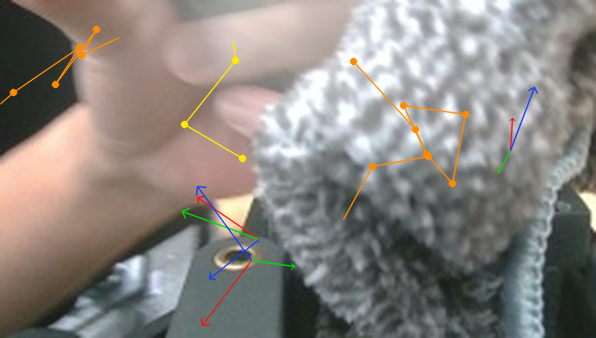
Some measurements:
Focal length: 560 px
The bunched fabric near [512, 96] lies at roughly 6 cm from the camera.
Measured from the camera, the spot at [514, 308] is 7 cm away.
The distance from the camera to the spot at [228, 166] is 20 cm.
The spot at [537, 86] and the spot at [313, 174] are 3 cm apart.
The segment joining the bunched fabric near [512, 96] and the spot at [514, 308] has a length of 3 cm.
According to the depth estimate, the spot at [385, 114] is 6 cm from the camera.
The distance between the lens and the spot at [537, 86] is 6 cm.
